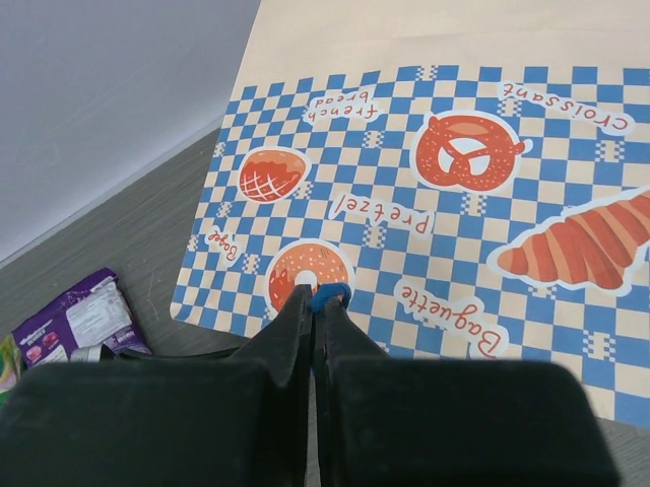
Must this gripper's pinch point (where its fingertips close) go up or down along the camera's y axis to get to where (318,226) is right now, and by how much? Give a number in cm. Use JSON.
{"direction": "up", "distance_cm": 3.0}

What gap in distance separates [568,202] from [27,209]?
0.583m

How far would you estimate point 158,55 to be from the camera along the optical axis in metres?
0.423

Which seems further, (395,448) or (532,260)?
(532,260)

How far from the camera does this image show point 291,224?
239 millimetres

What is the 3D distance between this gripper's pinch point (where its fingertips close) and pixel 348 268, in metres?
0.068

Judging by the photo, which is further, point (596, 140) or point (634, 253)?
point (596, 140)

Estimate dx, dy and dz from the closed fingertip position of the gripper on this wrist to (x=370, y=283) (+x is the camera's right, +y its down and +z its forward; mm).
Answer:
(28, 1, 57)

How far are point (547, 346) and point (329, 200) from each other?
0.135 metres

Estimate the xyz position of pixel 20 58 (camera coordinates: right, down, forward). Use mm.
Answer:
(-279, -177, 368)

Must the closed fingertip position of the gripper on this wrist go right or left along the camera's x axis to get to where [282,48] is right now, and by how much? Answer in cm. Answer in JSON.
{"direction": "left", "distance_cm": 2.5}

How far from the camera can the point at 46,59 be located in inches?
14.88

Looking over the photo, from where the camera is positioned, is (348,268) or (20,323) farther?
(20,323)

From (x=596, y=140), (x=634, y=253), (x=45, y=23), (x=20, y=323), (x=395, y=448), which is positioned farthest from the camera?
(x=20, y=323)

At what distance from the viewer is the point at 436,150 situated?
226 mm

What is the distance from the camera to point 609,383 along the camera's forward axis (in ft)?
0.541

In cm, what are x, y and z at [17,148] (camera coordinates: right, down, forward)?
(-33.2, -11.0, 43.4)

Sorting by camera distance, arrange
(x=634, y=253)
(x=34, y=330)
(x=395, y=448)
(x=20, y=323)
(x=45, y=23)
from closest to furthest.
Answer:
(x=395, y=448)
(x=634, y=253)
(x=45, y=23)
(x=34, y=330)
(x=20, y=323)

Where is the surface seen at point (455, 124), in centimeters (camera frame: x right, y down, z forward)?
(7.8, -7.1, 22.9)

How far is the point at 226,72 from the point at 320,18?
0.211 metres

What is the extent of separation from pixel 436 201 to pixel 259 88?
0.514 ft

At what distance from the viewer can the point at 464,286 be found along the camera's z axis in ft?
0.631

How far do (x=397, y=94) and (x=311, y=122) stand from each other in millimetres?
58

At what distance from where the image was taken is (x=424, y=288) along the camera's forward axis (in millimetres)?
198

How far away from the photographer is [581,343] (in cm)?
17.2

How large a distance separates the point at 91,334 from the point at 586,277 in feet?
1.424

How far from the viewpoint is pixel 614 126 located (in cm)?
20.0
